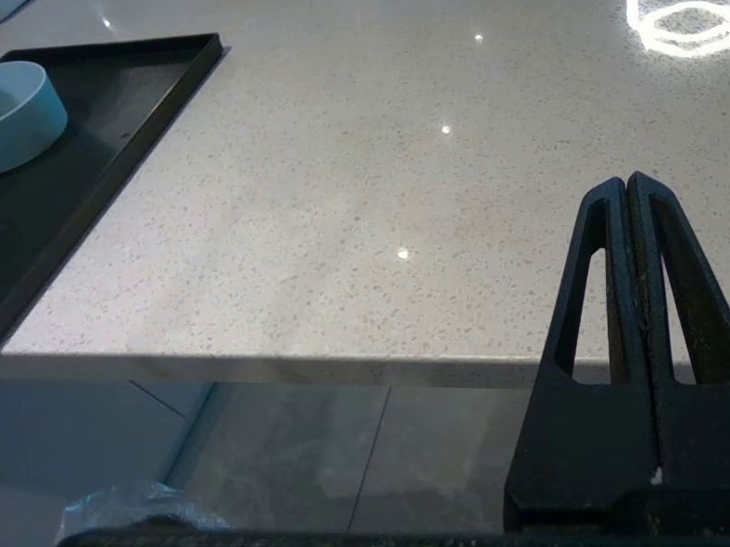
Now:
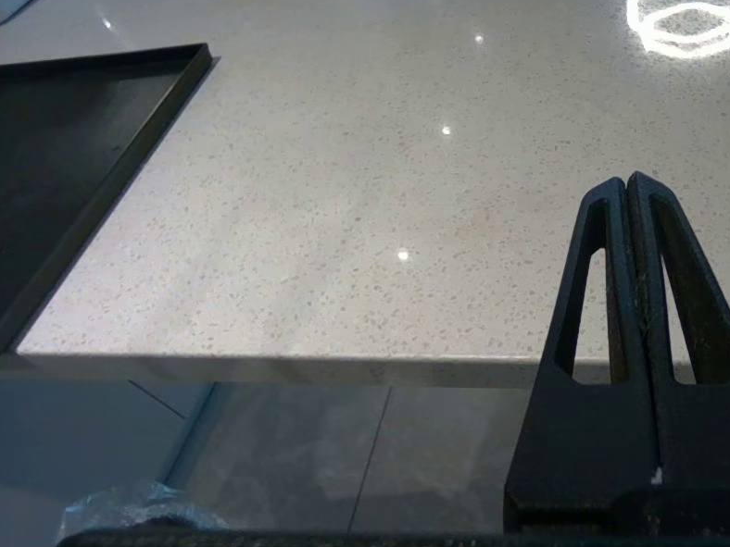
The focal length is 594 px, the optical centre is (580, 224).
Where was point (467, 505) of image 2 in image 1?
[467, 505]
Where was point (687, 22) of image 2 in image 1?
[688, 21]
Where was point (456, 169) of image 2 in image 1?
[455, 169]
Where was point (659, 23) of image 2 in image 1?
[659, 22]
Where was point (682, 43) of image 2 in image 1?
[682, 42]
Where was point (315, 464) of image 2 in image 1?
[314, 463]
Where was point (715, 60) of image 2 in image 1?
[715, 59]
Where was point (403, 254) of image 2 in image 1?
[402, 254]
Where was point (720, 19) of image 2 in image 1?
[720, 18]
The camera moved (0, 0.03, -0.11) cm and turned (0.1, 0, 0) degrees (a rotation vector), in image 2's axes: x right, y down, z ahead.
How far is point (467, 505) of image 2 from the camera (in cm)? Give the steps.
In image 1: (467, 505)
Lens distortion: small
Without the rotation = (467, 505) rotated by (-0.1, 0, 0) degrees = (467, 506)
Disparity in y = 506 − 505 = 1 px, too small to triangulate
Estimated depth ≈ 106.1 cm
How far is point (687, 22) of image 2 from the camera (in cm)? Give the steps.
In image 1: (688, 21)
Lens distortion: small
Without the rotation = (688, 21) rotated by (-0.1, 0, 0) degrees = (688, 22)
Disparity in x = 688 − 687 = 1 px, too small to triangulate
Estimated depth ≈ 54.1 cm
